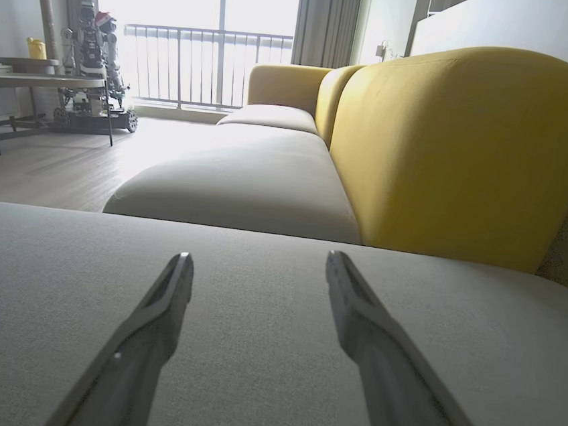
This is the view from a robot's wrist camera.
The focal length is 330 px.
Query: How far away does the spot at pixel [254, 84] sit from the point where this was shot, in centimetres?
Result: It's roughly 287.3 centimetres from the lens.
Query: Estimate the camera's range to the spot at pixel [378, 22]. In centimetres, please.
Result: Approximately 246.9 centimetres.
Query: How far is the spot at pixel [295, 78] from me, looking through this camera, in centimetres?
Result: It's 279.9 centimetres away.
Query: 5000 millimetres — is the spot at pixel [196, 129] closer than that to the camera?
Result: Yes
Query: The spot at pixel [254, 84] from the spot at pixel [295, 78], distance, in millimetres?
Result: About 352 millimetres apart.
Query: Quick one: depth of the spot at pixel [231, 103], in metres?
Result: The camera is 4.004 metres from the spot at pixel [231, 103].
